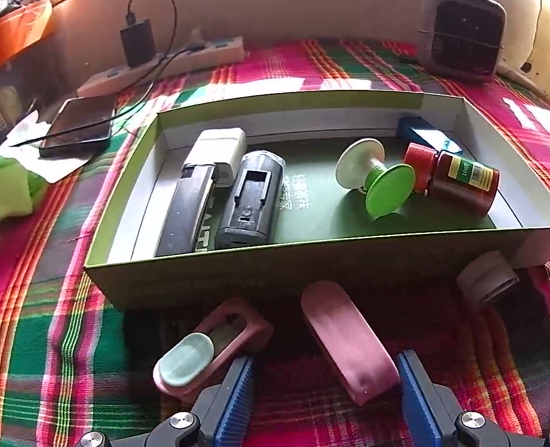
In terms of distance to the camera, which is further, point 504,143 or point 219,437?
point 504,143

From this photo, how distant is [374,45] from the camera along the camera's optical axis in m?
0.47

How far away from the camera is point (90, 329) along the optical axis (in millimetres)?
140

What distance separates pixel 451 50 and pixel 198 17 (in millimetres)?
405

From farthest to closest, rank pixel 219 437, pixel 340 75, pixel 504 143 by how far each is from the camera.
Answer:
pixel 340 75
pixel 504 143
pixel 219 437

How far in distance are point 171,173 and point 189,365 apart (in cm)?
14.9

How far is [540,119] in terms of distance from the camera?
0.29 metres

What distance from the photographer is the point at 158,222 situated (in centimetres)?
18.5

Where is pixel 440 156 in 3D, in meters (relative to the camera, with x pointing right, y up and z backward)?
(0.091, 0.041, -0.162)

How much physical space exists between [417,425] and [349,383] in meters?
0.03

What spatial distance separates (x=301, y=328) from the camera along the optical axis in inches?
5.15

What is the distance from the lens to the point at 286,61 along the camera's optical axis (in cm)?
39.7

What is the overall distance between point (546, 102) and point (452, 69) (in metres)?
0.19

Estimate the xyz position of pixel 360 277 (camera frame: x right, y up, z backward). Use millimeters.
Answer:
(36, -23, -132)

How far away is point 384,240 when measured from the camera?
0.12 metres

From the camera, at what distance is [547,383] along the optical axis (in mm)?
93

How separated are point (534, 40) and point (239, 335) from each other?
698 mm

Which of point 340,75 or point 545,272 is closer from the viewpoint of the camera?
point 545,272

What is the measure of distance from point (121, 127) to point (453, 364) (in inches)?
13.74

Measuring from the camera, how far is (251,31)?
19.38 inches

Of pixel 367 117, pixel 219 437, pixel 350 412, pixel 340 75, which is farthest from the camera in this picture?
pixel 340 75

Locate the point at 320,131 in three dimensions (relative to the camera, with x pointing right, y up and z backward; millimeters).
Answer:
(32, 70, -233)

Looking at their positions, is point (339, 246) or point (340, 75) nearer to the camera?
point (339, 246)
